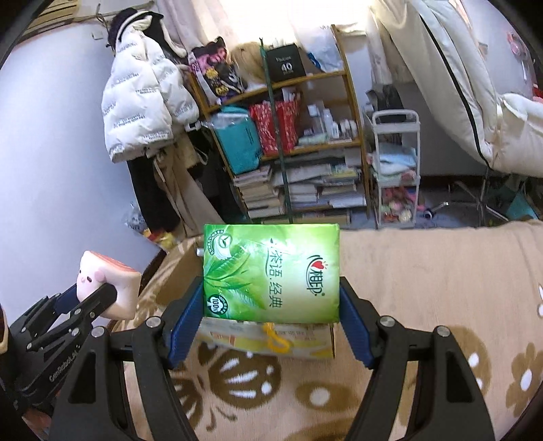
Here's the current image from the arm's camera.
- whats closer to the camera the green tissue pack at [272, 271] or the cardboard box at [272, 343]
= green tissue pack
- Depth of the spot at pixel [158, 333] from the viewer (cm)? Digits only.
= 6.6
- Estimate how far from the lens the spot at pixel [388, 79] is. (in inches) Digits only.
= 27.2
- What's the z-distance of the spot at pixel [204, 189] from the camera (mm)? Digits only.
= 1133
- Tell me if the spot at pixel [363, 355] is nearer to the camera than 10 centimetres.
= yep
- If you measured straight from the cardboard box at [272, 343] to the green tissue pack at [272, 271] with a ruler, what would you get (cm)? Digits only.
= 15.2
